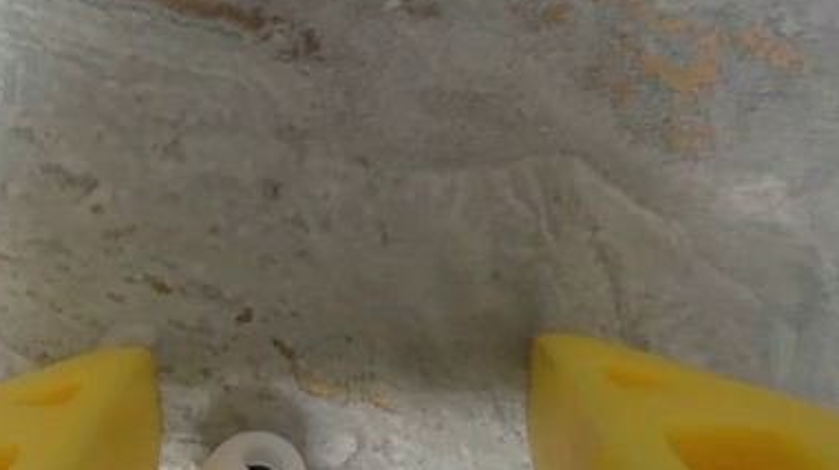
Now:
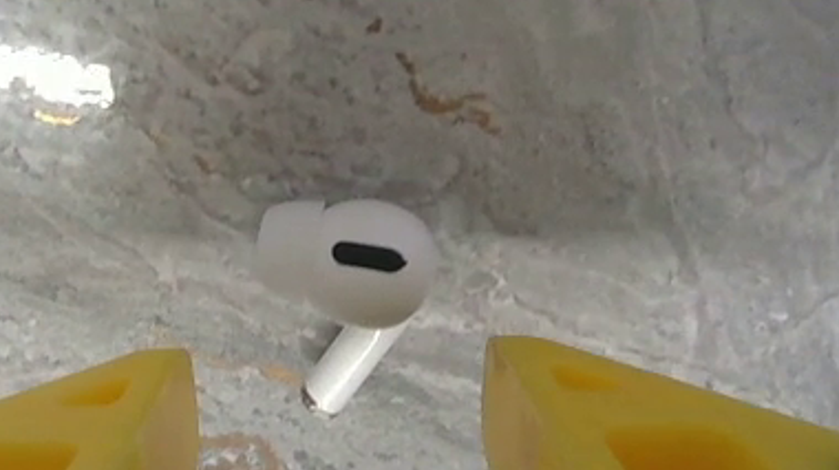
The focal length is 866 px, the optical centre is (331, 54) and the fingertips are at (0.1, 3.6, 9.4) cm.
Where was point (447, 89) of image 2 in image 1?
[333, 372]
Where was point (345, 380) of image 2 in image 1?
out of view
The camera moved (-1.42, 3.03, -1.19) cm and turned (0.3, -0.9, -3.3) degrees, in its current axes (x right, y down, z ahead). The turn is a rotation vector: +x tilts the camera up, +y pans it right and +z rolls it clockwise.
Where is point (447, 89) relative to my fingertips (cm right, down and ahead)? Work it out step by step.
In image 1: (333, 372)
Lens distortion: small
Without the rotation = (333, 372) rotated by (-0.3, 0.9, 3.3) degrees = (328, 377)
Disparity in y = 377 - 89 = 288 px
Pixels from centre = 377 - 54 = 323 px
Depth = (focal length * move down - pixels from centre * move ahead) / disparity = (866 * 3.03 - 323 * (-1.19)) / 288 = (2623.98 - (-384.37)) / 288 = 3008.35 / 288 = 10.4 cm
Right of the camera = (x - centre x) * depth / focal length = (447 - 331) * 10.4 / 866 = 1.4 cm
Down from the camera = (y - centre y) * depth / focal length = (89 - 54) * 10.4 / 866 = 0.4 cm
Offset = (right, down, depth) - fingertips = (1.4, 0.4, 10.4) - (0.1, 3.6, 9.4) = (1.3, -3.2, 1.0) cm
Would closing now pinch that exact spot? no
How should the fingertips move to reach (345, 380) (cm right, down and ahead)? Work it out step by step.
In image 1: out of view, so can't triangulate
Depth ≈ 11.9 cm
Right of the camera = (x - centre x) * depth / focal length = (345 - 331) * 11.9 / 866 = 0.2 cm
Down from the camera = (y - centre y) * depth / focal length = (380 - 54) * 11.9 / 866 = 4.5 cm
Offset = (right, down, depth) - fingertips = (0.2, 4.5, 11.9) - (0.1, 3.6, 9.4) = (0.1, 0.9, 2.5) cm
Would closing now pinch that exact spot? no
